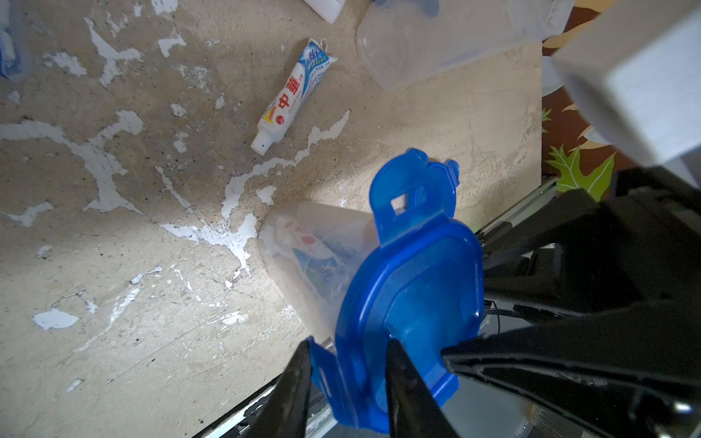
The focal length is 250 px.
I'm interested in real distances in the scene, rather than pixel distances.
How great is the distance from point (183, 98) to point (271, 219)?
0.314 feet

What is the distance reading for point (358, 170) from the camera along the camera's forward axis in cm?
24.7

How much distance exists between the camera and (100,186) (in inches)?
5.84

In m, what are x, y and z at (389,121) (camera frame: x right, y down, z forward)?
(0.043, -0.094, 0.260)

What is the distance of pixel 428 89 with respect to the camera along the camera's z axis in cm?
28.3

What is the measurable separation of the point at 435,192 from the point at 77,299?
0.702 feet

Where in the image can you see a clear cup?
(304,257)

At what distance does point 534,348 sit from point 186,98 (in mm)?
225

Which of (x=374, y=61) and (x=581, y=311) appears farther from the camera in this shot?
(x=374, y=61)

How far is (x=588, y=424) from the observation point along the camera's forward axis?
94mm

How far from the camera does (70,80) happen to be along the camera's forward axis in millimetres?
136

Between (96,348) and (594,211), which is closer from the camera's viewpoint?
(594,211)

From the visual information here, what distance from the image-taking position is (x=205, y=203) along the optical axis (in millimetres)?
179

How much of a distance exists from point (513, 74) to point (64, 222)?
51.9 centimetres

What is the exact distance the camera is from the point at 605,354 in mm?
75

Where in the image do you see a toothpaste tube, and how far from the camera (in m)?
(291, 95), 0.183 m

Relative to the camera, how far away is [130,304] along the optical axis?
0.164 meters

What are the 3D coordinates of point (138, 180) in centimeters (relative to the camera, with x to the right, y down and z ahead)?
(-13.4, -2.2, 15.7)

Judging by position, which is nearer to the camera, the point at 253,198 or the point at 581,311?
the point at 581,311
